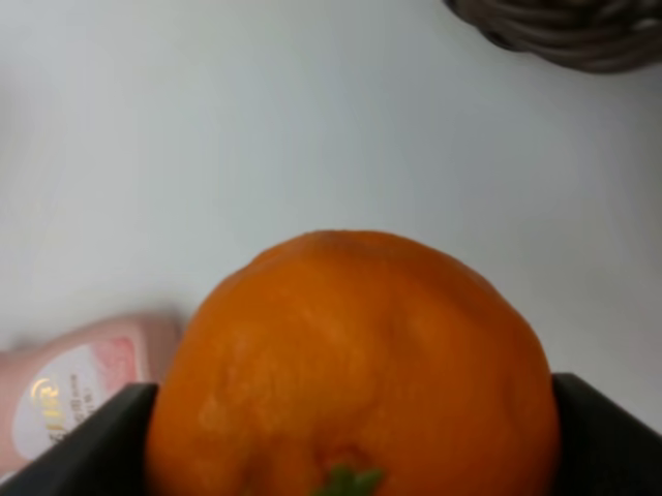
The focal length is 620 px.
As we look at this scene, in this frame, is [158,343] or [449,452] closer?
[449,452]

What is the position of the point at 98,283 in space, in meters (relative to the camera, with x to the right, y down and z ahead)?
(-0.097, 0.013, 0.263)

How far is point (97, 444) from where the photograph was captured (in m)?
0.099

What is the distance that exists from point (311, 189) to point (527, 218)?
8.4 cm

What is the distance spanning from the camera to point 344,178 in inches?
9.72

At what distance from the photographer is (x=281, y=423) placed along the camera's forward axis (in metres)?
0.085

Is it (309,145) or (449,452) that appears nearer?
(449,452)

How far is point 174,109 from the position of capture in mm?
255

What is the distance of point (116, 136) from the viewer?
0.848 feet

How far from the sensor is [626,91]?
0.757 feet

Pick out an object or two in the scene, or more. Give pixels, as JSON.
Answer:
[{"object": "orange", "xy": [352, 350]}]

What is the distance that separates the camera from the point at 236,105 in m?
0.251

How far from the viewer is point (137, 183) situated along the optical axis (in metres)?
0.259

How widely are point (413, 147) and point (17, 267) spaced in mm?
174

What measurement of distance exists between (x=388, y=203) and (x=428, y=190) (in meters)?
0.016

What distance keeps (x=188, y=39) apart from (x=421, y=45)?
93 millimetres

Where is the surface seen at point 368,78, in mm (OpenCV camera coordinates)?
(15, -68, 244)
